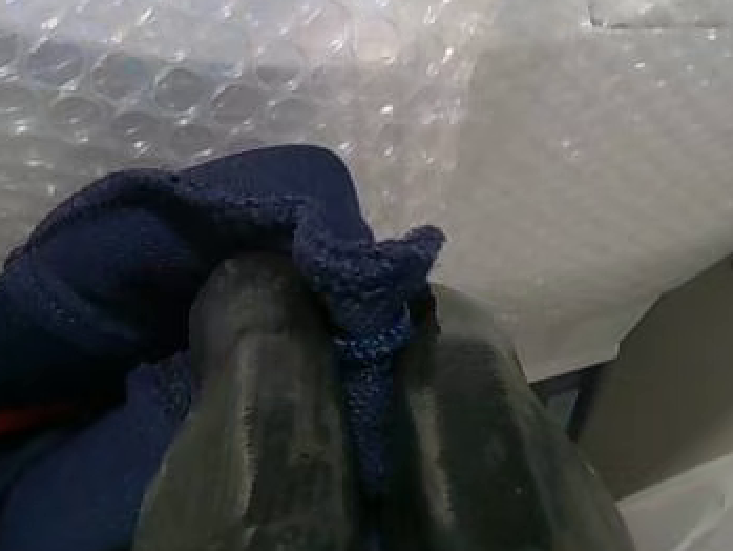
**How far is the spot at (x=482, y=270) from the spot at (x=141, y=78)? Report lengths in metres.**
Roughly 0.167 m

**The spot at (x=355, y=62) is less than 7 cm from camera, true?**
No

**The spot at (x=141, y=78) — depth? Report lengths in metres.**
Roughly 0.125 m

